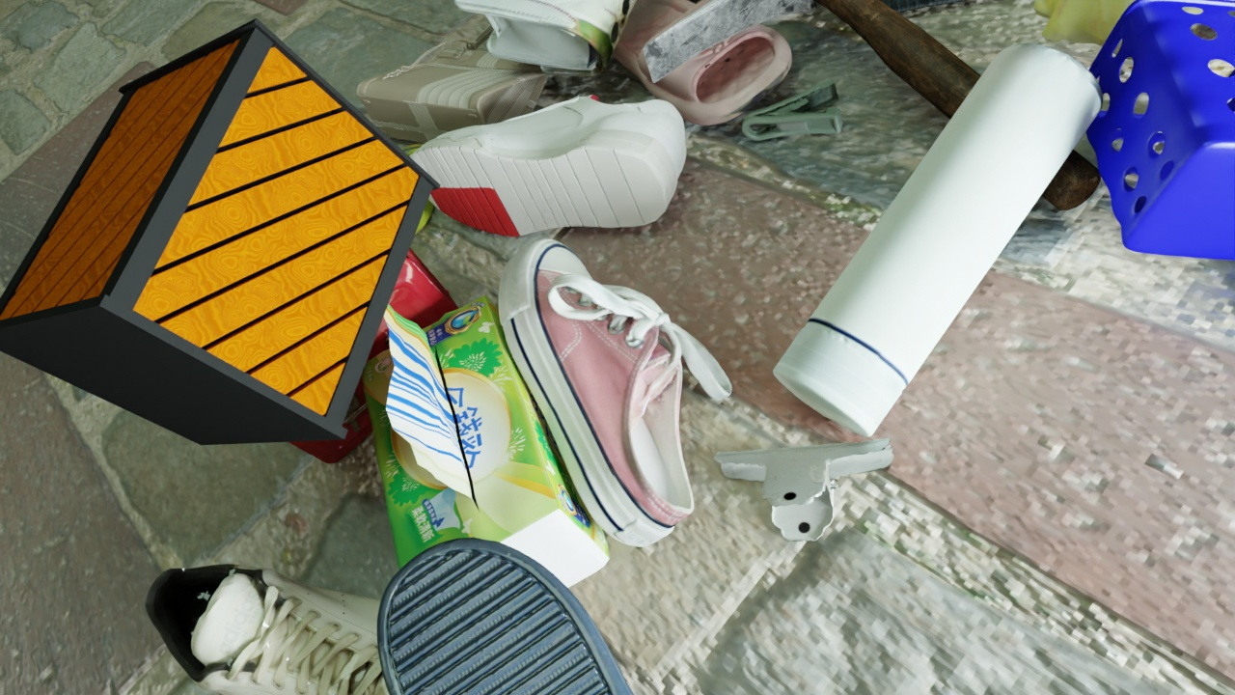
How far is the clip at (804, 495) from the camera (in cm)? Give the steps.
Edges: (720, 470), (893, 455)
Real size across the line of sight ≈ 9.6 cm
Size in the image = √((893 - 720)² + (470 - 455)²) = 174 px
Focal length ≈ 890 px
Distance from the camera = focal length · real size / size in the image = 890 · 9.6 / 174 = 49.1 cm
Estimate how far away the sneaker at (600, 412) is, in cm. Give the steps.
Edges: (530, 243), (670, 534)
Real size across the line of sight ≈ 20.2 cm
Size in the image = √((670 - 530)² + (534 - 243)²) = 323 px
Distance from the camera = focal length · real size / size in the image = 890 · 20.2 / 323 = 55.7 cm
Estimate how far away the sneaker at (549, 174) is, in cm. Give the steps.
Edges: (412, 159), (687, 138)
Real size across the line of sight ≈ 22.3 cm
Size in the image = √((687 - 412)² + (159 - 138)²) = 276 px
Distance from the camera = focal length · real size / size in the image = 890 · 22.3 / 276 = 71.9 cm
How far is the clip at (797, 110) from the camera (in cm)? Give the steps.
Edges: (741, 127), (839, 111)
Real size across the line of sight ≈ 7.5 cm
Size in the image = √((839 - 741)² + (127 - 111)²) = 99 px
Distance from the camera = focal length · real size / size in the image = 890 · 7.5 / 99 = 67.4 cm
